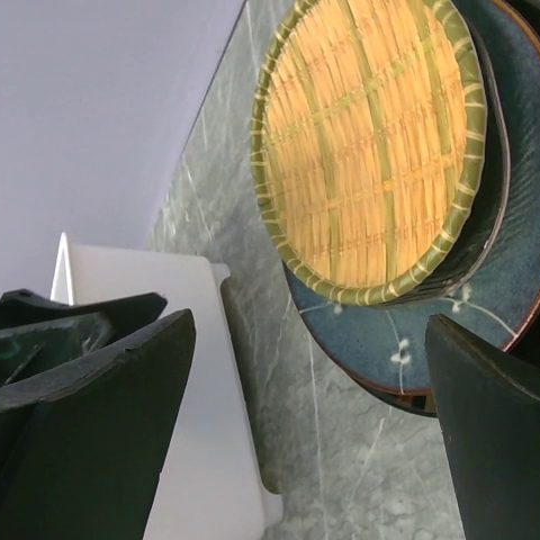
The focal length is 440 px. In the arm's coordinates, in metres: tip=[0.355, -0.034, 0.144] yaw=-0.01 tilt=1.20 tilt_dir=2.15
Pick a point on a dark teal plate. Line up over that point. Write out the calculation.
Dark teal plate: pixel (375, 343)
Going straight down, the gripper lands at: (480, 308)
Offset right in the picture ≈ -0.073 m
Offset up in the picture ≈ -0.026 m
Picture right, in the arm's axes = (cos(yaw), sin(yaw)) = (cos(-0.01), sin(-0.01)) = (1.000, -0.010)
Picture up, in the arm's axes = (-sin(yaw), cos(yaw)) = (0.010, 1.000)
Move = offset right × picture right + offset up × picture up = -0.073 × (1.000, -0.010) + (-0.026) × (0.010, 1.000) = (-0.073, -0.025) m
Target = tip + move = (0.355, -0.034) + (-0.073, -0.025) = (0.282, -0.059) m
Distance to move = √((-0.073)² + (-0.025)²) = 0.077 m
Lined up already (within 0.02 m)? 0.077 ≥ 0.02, so no
